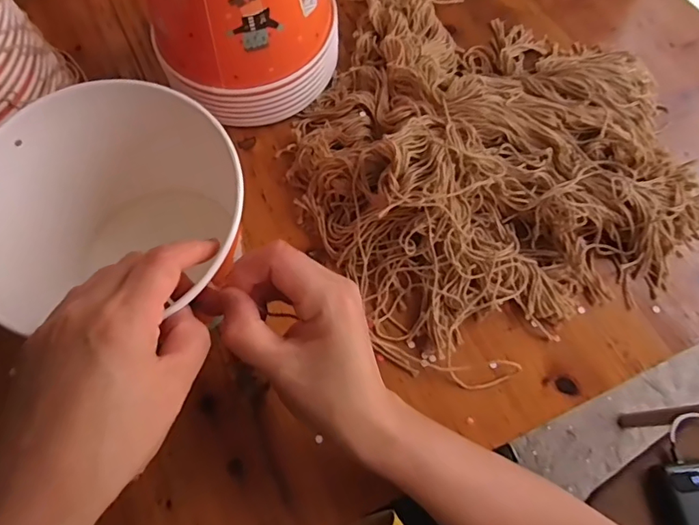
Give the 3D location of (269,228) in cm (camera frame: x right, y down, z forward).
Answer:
(-6.9, -2.9, 41.2)

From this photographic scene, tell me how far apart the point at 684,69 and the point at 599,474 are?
32.08 inches

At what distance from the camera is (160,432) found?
0.697ft

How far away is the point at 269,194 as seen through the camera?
0.420 metres

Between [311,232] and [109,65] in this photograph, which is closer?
[311,232]

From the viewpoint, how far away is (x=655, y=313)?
1.322 feet

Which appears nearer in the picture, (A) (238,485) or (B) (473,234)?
(A) (238,485)

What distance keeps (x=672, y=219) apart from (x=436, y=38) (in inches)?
9.59

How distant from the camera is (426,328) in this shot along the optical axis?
38.2 cm

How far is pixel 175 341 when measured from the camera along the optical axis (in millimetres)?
235

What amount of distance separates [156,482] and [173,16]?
12.97 inches

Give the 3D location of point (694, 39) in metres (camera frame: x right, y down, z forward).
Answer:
(0.323, -0.212, 0.477)

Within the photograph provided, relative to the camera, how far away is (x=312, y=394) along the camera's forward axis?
0.868ft

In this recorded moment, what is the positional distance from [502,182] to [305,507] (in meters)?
0.269

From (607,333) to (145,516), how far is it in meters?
0.354

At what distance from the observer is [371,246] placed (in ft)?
1.300

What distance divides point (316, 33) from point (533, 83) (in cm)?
18.6

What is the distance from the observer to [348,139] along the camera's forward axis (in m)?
0.418

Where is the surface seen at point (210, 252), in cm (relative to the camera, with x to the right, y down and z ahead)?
(-7.7, -0.6, 26.7)

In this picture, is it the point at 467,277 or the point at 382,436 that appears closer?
the point at 382,436

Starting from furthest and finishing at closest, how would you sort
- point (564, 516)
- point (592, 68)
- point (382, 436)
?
1. point (592, 68)
2. point (564, 516)
3. point (382, 436)

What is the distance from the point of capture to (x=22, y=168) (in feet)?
0.976

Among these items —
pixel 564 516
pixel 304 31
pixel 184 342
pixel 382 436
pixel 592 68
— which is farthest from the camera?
pixel 592 68
